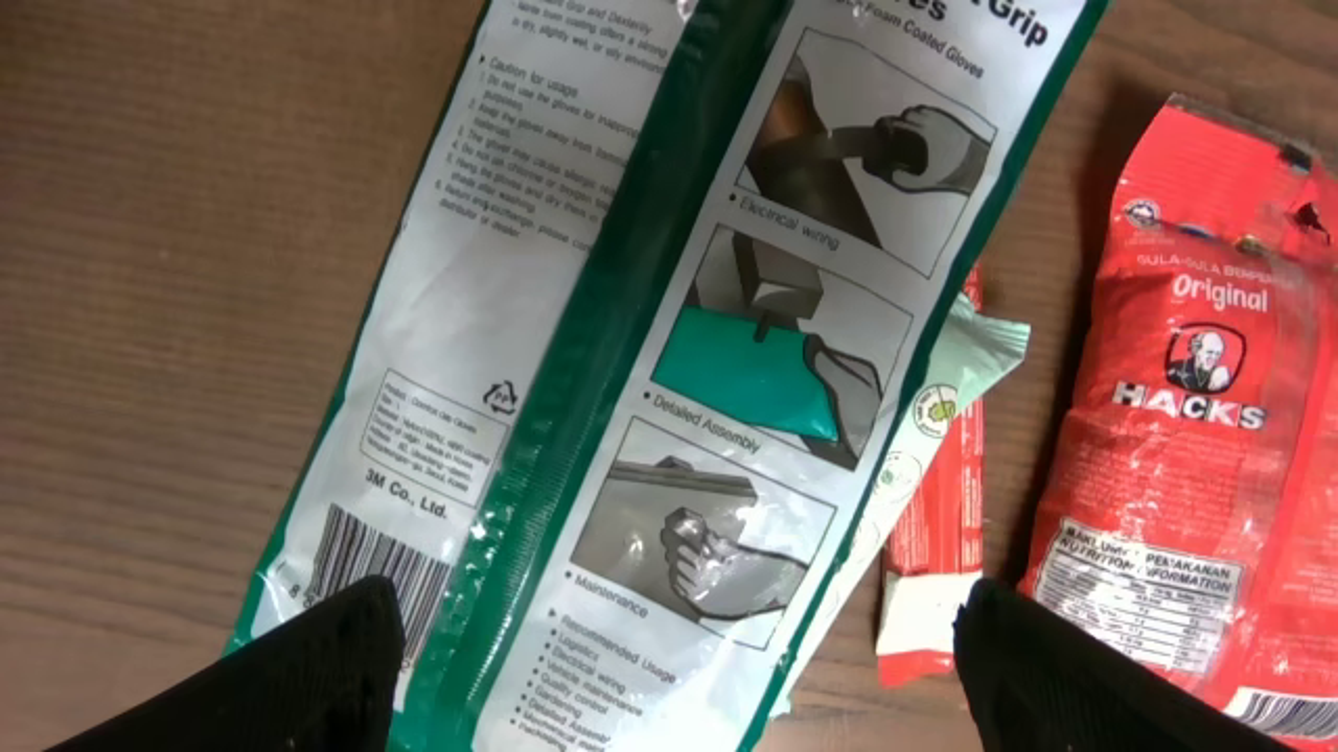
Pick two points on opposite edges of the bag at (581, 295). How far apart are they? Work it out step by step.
True size ≈ 12.6 cm
Edge pixels: (406, 213), (888, 440)
Apparent size = √((888 − 406)² + (440 − 213)²) = 533 px
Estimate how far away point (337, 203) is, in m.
0.175
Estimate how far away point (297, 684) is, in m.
0.073
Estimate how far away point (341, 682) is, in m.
0.082
